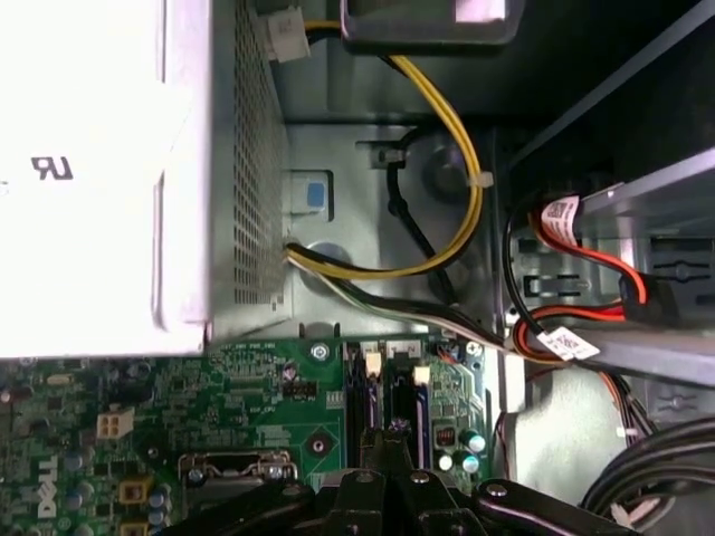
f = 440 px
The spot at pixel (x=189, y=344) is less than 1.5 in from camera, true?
No.
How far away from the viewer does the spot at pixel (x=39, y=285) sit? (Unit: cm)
About 6.7 cm.
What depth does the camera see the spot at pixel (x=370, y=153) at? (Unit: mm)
About 228 mm.
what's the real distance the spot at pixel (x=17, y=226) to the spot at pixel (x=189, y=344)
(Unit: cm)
About 3.2 cm.
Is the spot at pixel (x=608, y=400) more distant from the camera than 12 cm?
Yes.
